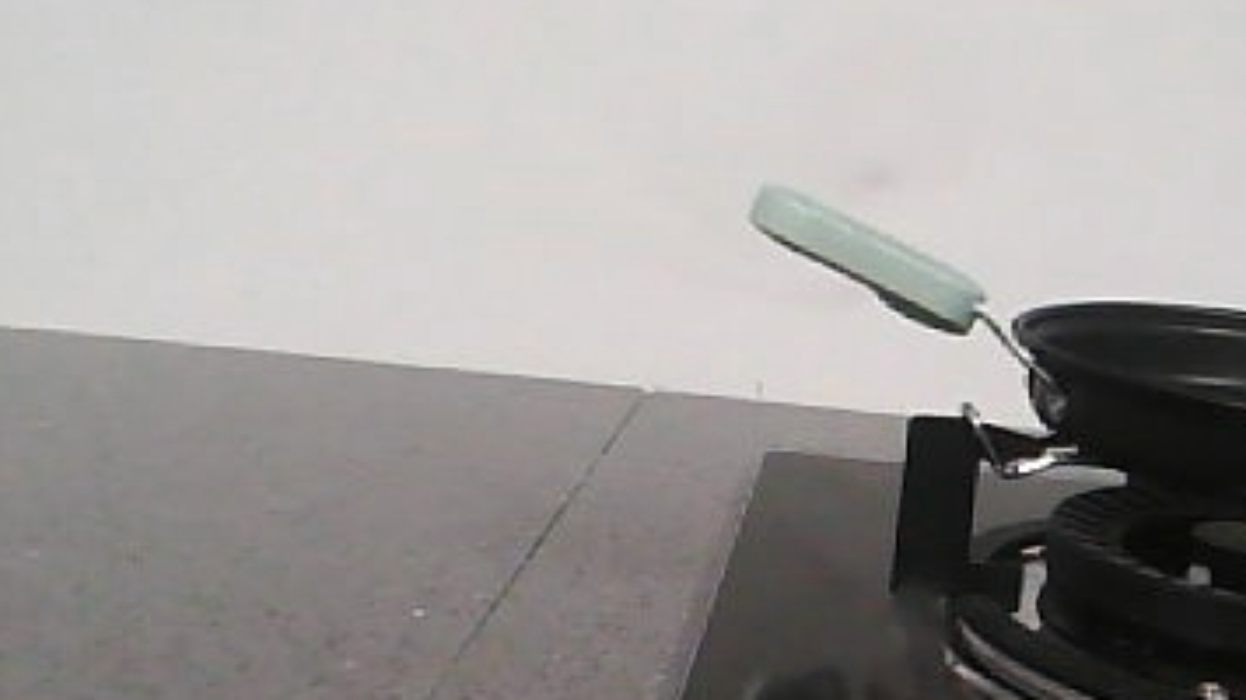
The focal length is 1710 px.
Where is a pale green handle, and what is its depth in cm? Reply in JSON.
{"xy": [929, 292], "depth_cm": 41.2}
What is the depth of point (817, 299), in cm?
74.9
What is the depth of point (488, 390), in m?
0.73
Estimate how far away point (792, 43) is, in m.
0.72
